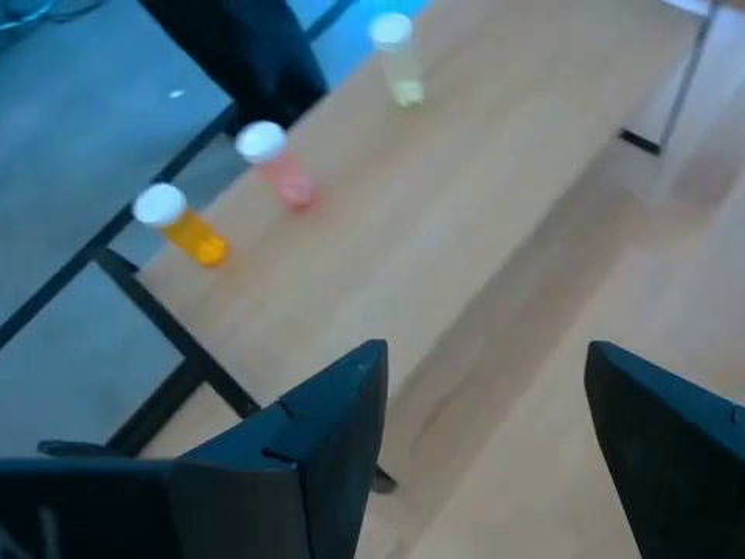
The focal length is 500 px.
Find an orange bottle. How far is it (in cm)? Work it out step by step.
Position in the image: (160, 208)
Endpoints: (142, 193), (227, 253)
Apparent span = √((227 − 142)² + (253 − 193)²) = 104 px
Actual span ≈ 6.4 cm
Distance = focal length × actual span / apparent span = 500 × 6.4 / 104 = 30.8 cm
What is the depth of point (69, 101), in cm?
194.2
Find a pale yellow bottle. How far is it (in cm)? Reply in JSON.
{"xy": [391, 28], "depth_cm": 31.8}
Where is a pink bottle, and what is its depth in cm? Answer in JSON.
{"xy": [259, 142], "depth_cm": 29.3}
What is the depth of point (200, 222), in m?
0.31
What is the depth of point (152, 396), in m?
0.45
